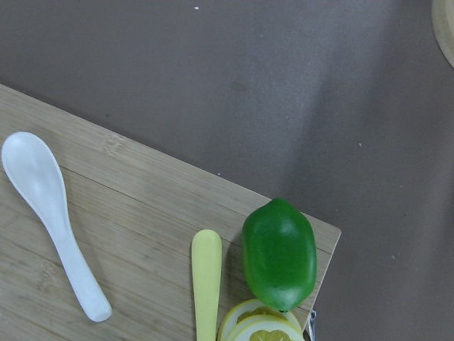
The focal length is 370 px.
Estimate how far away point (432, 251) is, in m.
0.284
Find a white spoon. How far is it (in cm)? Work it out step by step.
Pixel: (30, 164)
Edges: (13, 134), (110, 314)
Apparent size = √((110 - 13)² + (314 - 134)²) = 204 px
Actual size ≈ 14.8 cm
Distance from the camera = focal length × actual size / apparent size = 370 × 14.8 / 204 = 26.8 cm
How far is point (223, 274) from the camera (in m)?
0.268
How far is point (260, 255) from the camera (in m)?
0.227
